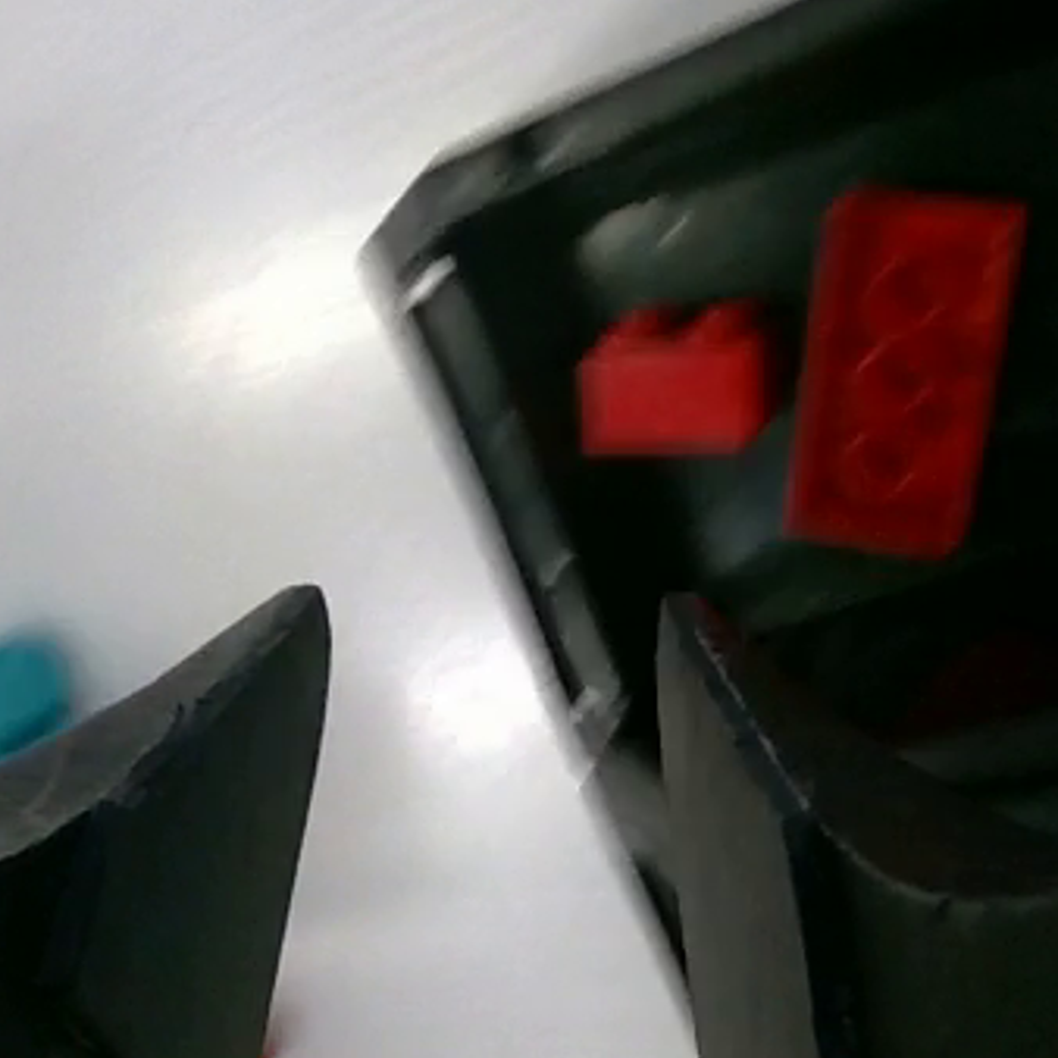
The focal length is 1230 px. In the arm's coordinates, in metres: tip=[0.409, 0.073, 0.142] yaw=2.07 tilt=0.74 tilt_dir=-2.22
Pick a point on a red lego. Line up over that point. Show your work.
Red lego: at (915, 292)
Going straight down, the gripper lands at: (690, 461)
Error right in the image ≈ 0.040 m
Error up in the image ≈ 0.033 m
Image right, in the arm's axes = (cos(yaw), sin(yaw)) = (cos(2.07), sin(2.07)) = (-0.479, 0.878)
Image up, in the arm's axes = (-sin(yaw), cos(yaw)) = (-0.878, -0.479)
Move = error right * image right + error up * image up = 0.040 * (-0.479, 0.878) + 0.033 * (-0.878, -0.479) = (-0.048, 0.019) m
Goal = tip + move = (0.409, 0.073) + (-0.048, 0.019) = (0.361, 0.092) m
Length of the move = sqrt((-0.048)^2 + 0.019^2) = 0.052 m
Lined up to begin with (within 0.02 m)? 0.052 >= 0.02, so no
